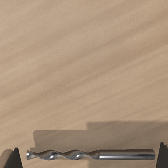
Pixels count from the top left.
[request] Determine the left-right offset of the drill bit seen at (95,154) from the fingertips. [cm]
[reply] right: 0.3 centimeters
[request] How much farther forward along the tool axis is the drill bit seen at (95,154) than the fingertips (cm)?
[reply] about 0.9 centimeters
